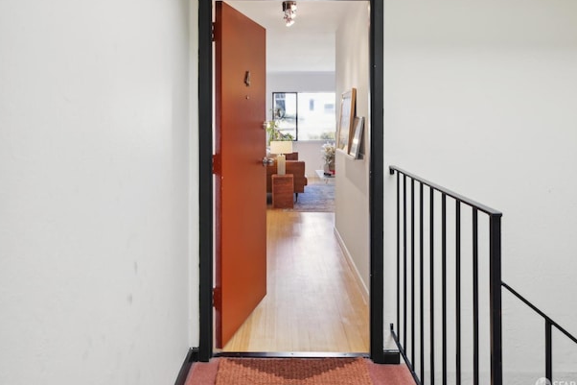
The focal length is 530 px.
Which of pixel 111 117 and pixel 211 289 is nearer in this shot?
pixel 111 117

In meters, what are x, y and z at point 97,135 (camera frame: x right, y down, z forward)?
(-0.46, -0.14, 1.27)

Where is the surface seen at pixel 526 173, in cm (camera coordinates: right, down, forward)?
(118, -10, 262)

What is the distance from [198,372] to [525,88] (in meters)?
2.09

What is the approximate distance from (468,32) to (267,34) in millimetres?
3953

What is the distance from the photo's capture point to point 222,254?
2806 mm

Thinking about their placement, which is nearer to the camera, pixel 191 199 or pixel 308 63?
pixel 191 199

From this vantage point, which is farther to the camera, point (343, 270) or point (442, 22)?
point (343, 270)

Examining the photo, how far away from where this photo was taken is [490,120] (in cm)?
260

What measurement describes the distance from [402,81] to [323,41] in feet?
14.3

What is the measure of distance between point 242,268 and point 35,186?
2.19 m

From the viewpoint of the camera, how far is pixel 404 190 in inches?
94.0

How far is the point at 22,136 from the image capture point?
0.93 metres

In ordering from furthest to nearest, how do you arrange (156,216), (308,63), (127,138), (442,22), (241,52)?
(308,63) → (241,52) → (442,22) → (156,216) → (127,138)

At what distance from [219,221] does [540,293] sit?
1.67 meters

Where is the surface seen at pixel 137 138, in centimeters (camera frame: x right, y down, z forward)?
(-46, -16, 163)

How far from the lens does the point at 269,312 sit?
3.38 metres

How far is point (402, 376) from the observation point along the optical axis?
8.15 ft

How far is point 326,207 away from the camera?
789 centimetres

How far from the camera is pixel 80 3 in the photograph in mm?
1165

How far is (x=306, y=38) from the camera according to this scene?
6.52 meters

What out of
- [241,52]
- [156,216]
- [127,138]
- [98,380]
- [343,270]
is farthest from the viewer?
[343,270]

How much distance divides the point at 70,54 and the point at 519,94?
218 centimetres
